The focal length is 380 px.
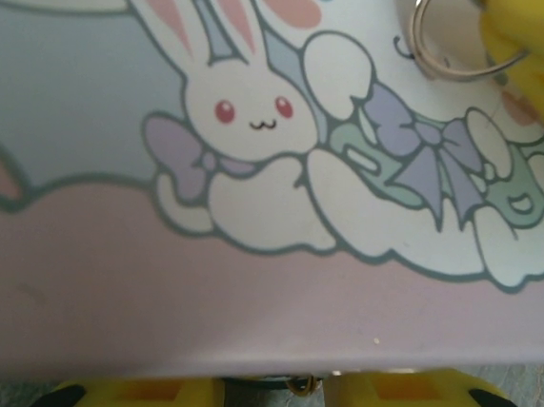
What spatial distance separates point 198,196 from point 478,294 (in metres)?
0.034

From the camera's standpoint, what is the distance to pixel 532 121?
0.057 m

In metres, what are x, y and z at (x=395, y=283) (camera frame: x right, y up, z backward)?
(0.013, -0.009, -0.040)

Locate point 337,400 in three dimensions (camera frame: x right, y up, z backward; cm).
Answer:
(1.3, -3.8, -7.0)

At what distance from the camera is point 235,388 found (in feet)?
0.329

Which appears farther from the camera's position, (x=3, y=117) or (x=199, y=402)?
(x=199, y=402)

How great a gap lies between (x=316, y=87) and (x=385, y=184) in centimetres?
1.4

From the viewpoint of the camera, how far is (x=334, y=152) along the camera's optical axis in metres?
0.043

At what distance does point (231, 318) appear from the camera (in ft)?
0.115

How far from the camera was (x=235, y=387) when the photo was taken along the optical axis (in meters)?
0.100

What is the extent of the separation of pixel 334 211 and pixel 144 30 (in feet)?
0.090

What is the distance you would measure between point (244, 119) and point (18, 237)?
0.079 feet

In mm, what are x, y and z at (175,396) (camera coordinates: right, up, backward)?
(-16, -33, -63)

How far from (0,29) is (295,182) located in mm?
31

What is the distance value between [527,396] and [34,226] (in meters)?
0.192

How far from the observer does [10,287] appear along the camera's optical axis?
32 millimetres

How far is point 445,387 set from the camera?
63 millimetres

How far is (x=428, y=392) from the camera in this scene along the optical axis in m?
0.064

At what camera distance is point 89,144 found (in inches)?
1.39

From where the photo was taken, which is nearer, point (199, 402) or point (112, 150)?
point (112, 150)
